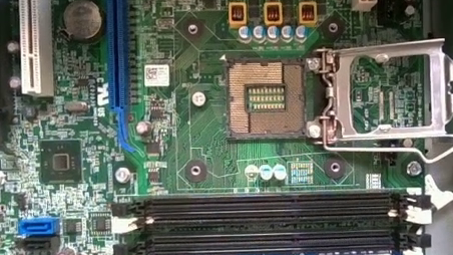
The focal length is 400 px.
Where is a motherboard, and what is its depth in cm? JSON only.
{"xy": [192, 126], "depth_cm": 21.1}
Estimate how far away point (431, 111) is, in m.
0.195
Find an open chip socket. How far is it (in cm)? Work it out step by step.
Pixel: (263, 96)
Endpoints: (264, 62), (266, 137)
Span in the image = sqrt((266 - 264)^2 + (137 - 62)^2) = 75 px
Physical span ≈ 4.0 cm
Distance from the camera = focal length * physical span / span in the image = 400 * 4.0 / 75 = 21.3 cm
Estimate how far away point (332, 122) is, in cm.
21.0
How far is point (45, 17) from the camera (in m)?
0.199
